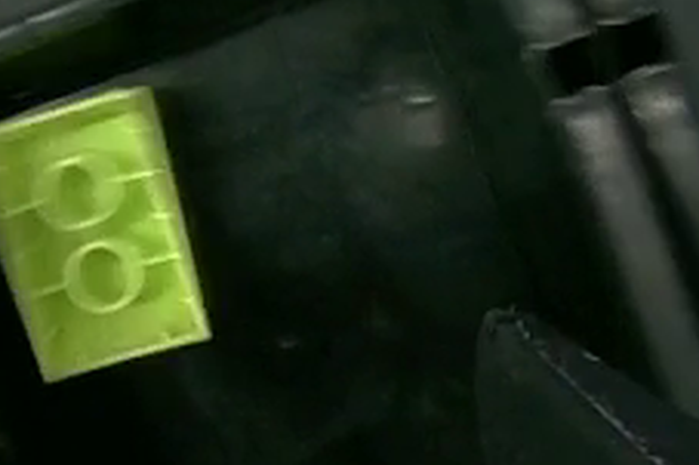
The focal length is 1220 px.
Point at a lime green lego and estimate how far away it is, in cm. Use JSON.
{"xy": [75, 180], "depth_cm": 22.1}
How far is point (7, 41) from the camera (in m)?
0.202
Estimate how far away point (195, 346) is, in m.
0.242
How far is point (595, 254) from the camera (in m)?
0.166
